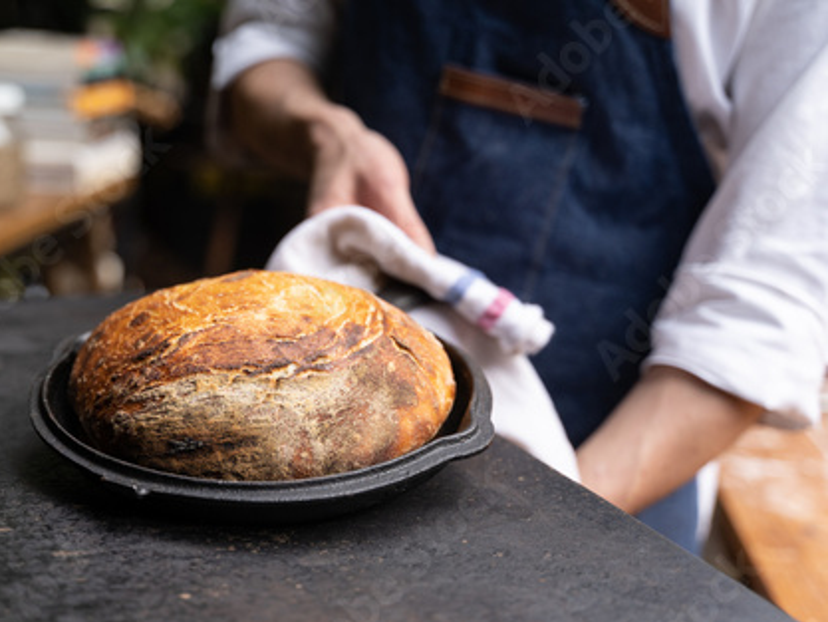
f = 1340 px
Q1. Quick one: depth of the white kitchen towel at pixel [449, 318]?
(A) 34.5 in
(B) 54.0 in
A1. (A)

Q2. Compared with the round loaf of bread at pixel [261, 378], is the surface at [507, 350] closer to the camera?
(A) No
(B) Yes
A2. (A)

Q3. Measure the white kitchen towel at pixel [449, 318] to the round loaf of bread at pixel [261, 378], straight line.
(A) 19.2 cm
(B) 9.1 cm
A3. (A)

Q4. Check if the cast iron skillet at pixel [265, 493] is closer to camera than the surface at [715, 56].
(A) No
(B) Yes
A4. (B)

